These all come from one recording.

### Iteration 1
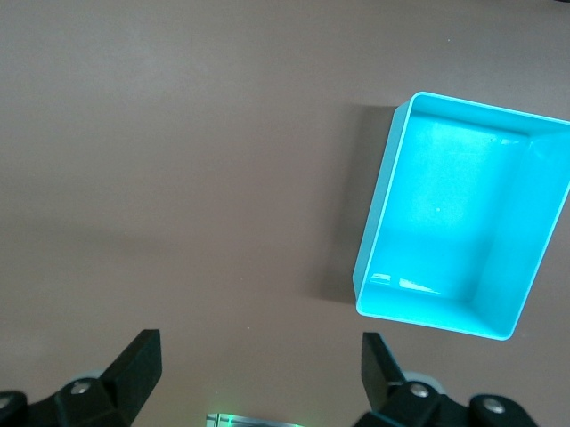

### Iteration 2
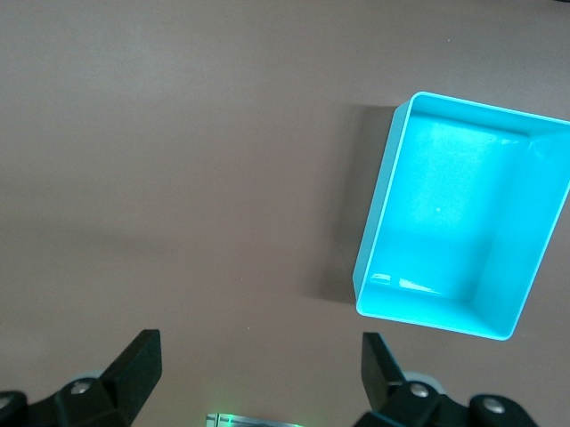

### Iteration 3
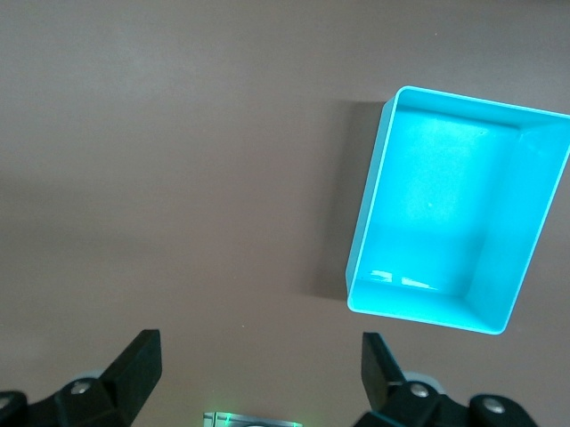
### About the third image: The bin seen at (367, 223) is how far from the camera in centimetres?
about 47.9 centimeters

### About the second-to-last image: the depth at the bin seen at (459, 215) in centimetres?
about 57.4 centimeters

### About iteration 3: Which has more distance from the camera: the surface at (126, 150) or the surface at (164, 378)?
the surface at (164, 378)

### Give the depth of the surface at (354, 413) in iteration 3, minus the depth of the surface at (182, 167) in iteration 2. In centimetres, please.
10.5 centimeters

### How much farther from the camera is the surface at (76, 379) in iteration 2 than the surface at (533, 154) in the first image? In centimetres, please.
13.1 centimeters

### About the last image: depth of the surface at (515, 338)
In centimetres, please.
about 62.3 centimeters

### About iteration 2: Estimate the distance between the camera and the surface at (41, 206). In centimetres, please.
about 58.7 centimeters

